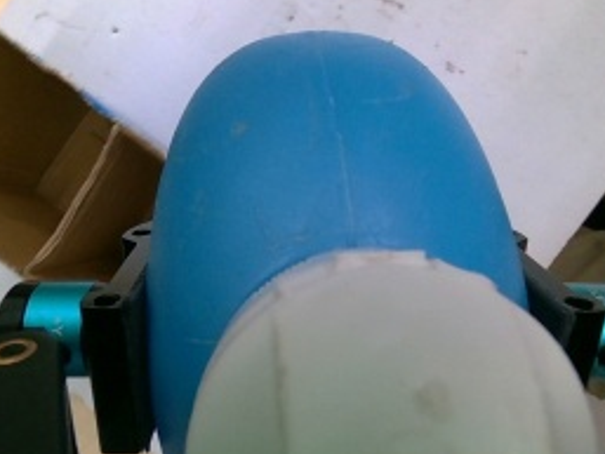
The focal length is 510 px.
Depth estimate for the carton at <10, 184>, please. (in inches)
Around 15.3 in.

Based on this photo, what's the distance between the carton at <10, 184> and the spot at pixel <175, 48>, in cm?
Around 17.4 cm, point to point.

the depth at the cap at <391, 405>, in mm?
About 59 mm from the camera.

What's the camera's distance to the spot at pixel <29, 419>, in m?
Depth: 0.065 m.

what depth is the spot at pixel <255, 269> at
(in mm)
Around 82 mm.

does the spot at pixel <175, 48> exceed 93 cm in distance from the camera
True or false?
False

